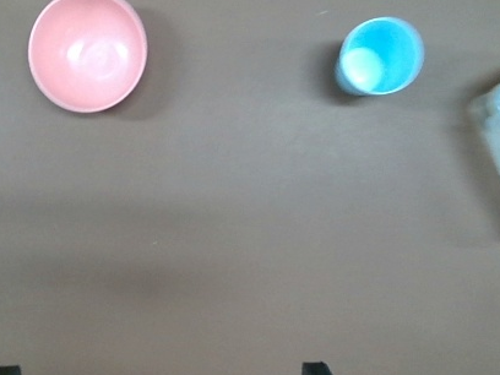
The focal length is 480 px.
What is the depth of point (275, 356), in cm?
58.6
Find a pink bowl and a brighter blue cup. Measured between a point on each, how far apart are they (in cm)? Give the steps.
Pink bowl: at (87, 41), depth ≈ 55.7 cm
Brighter blue cup: at (381, 54), depth ≈ 53.2 cm
Gap across the image ≈ 33.8 cm
Depth gap = 55.7 - 53.2 = 2.5 cm
Total distance = √(gap across the image² + depth gap²) = √(33.8² + 2.5²) = 33.9 cm
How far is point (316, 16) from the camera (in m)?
0.549
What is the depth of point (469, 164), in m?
0.547
